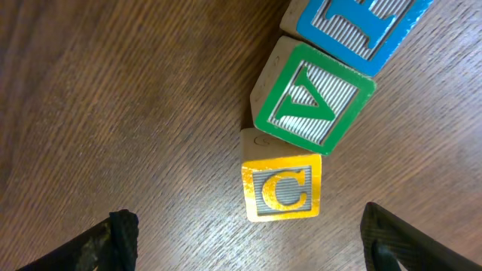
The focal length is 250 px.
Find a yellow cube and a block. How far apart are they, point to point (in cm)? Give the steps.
Yellow cube: pixel (282, 166), depth: about 9.0 cm
Block: pixel (310, 96), depth: about 7.8 cm
Offset across the image: about 2.5 cm
Depth offset = 9.0 - 7.8 = 1.2 cm
Straight-line distance = sqrt(offset across the image^2 + depth offset^2) = sqrt(2.5^2 + 1.2^2) = 2.8 cm
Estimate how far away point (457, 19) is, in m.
0.096
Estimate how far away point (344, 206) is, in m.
0.137
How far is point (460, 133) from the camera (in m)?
0.118
